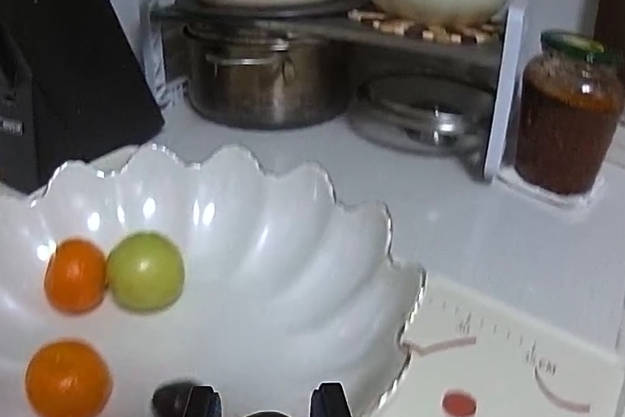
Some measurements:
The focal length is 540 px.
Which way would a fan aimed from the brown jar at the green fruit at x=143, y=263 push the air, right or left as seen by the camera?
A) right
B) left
B
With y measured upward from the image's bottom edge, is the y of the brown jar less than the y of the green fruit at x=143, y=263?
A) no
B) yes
A
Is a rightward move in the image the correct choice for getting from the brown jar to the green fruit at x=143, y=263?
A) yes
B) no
B
